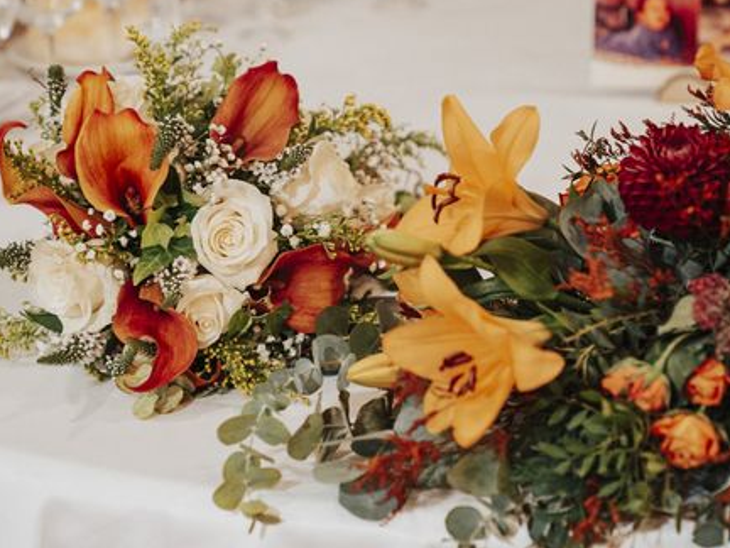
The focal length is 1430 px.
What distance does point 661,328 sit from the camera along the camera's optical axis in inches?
34.5

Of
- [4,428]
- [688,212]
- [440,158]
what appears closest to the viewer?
[688,212]

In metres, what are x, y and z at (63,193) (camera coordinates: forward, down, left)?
(1.14, -0.06, 0.24)

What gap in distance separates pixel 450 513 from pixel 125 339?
317 millimetres

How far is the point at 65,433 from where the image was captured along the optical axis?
3.59 feet

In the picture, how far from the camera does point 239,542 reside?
0.99 meters

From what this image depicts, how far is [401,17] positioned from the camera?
2.15 metres

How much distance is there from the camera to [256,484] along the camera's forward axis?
98 cm

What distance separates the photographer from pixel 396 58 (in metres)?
1.96

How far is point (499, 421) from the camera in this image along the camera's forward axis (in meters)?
0.99

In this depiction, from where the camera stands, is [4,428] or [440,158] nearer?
[4,428]

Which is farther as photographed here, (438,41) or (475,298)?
(438,41)

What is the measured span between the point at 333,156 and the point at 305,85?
0.73m

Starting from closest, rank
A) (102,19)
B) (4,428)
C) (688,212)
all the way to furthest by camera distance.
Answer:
(688,212)
(4,428)
(102,19)

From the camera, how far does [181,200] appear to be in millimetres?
1128

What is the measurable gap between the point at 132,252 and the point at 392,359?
0.30 metres

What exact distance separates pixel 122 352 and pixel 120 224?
0.34 ft

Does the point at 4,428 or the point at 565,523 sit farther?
the point at 4,428

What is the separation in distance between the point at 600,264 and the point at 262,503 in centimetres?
28

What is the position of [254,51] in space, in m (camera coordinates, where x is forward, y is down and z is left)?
(2.01, -0.31, 0.15)

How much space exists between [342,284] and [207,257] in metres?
0.12

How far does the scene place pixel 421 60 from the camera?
1.95 metres

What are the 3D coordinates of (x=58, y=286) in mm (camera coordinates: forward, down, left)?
(1109, 10, 236)
